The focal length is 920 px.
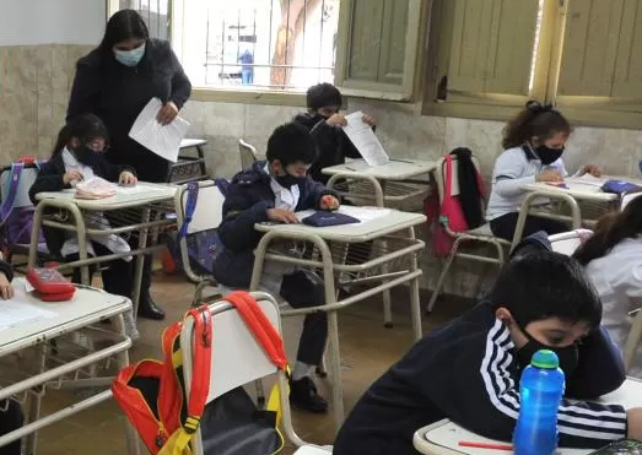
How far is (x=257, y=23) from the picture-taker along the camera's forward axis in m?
6.35

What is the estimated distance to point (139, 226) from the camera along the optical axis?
3809 millimetres

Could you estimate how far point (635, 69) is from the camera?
479 centimetres

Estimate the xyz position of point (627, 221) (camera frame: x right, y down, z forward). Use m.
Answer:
(0.91, -0.02, 2.91)

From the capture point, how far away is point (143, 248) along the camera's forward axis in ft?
13.2

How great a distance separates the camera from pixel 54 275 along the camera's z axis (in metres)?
2.48

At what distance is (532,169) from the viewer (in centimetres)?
464

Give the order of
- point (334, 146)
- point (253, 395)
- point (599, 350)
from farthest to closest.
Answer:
point (334, 146)
point (253, 395)
point (599, 350)

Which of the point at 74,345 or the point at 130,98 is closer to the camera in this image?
the point at 74,345

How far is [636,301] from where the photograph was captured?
2.90 meters

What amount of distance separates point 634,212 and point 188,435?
165 cm

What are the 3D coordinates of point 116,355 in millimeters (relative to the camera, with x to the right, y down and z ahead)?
(-550, 344, 2431)

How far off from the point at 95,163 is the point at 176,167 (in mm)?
1876

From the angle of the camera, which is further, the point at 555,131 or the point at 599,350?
the point at 555,131

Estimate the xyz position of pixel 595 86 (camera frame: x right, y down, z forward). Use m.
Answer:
(1.38, -0.71, 4.90)

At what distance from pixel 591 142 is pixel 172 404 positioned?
3.53 metres

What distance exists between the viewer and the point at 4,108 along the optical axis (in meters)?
6.37

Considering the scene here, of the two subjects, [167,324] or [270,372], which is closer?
[270,372]

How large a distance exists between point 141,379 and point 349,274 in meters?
1.88

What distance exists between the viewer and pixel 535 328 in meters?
1.73

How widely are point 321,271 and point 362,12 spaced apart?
225cm

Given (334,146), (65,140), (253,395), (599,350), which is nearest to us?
(599,350)

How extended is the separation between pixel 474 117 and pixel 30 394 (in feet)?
10.8
